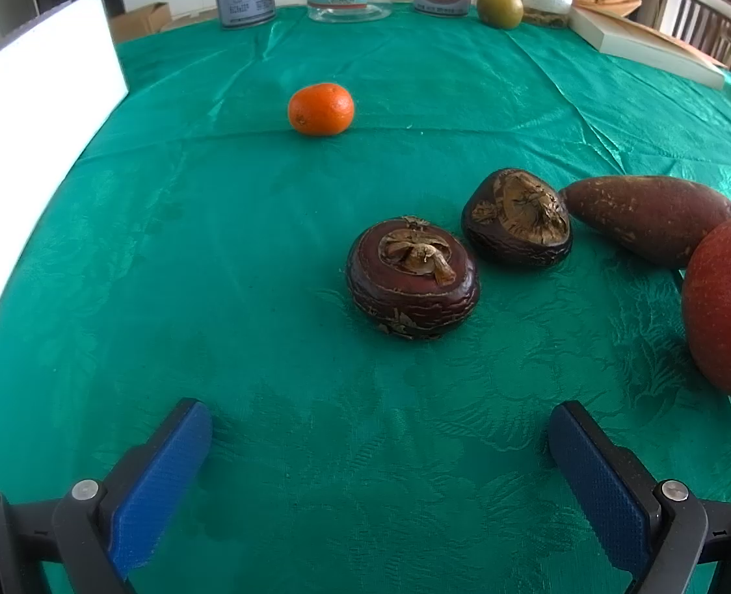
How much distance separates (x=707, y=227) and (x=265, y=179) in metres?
0.196

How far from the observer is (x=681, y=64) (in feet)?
0.972

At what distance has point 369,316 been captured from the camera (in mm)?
125

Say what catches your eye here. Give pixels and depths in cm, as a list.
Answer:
- yellow-green round fruit (500, 7): 30.3 cm
- brown sweet potato (651, 219): 12.6 cm
- small orange mandarin (320, 110): 18.2 cm
- green tablecloth (358, 509): 9.8 cm

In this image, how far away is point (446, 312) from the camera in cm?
11.7

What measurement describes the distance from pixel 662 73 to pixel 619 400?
0.414 metres

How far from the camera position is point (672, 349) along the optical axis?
12.0 centimetres

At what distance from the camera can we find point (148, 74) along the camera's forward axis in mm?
282

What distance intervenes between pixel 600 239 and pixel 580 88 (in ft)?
0.569

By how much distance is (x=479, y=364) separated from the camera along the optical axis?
0.402ft

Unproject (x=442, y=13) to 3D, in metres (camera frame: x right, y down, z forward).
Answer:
(0.079, -0.297, 0.339)

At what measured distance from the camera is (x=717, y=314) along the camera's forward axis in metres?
0.091

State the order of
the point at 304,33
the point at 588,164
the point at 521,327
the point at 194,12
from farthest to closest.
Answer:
the point at 194,12
the point at 304,33
the point at 588,164
the point at 521,327

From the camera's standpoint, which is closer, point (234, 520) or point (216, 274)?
point (234, 520)

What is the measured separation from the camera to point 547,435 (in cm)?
10.6

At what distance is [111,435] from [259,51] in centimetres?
30.4

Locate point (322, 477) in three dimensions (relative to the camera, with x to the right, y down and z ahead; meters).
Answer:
(-0.012, 0.050, 0.104)

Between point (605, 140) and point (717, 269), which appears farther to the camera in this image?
point (605, 140)
